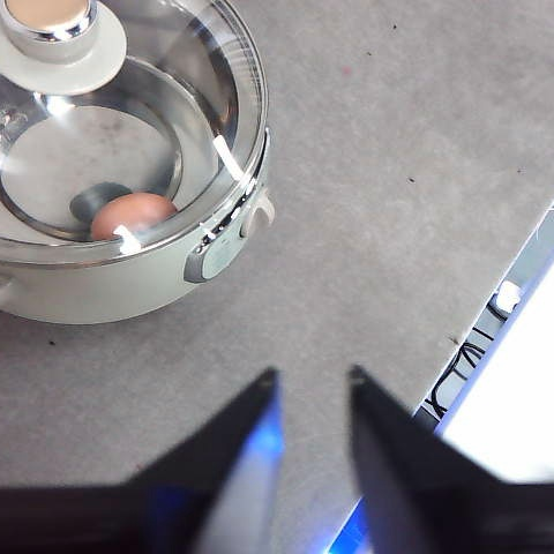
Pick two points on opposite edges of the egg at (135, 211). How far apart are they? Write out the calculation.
True size ≈ 5.3 cm
Endpoints: (91, 225), (170, 202)
Apparent size = √((170 - 91)² + (225 - 202)²) = 82 px
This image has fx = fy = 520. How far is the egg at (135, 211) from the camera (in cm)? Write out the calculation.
Distance from the camera = focal length · true size / apparent size = 520 · 5.3 / 82 = 33.6 cm
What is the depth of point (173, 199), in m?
0.402
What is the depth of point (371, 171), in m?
0.502
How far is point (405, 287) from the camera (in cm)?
47.1
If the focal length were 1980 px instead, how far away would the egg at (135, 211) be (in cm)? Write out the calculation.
Distance from the camera = focal length · true size / apparent size = 1980 · 5.3 / 82 = 128.0 cm
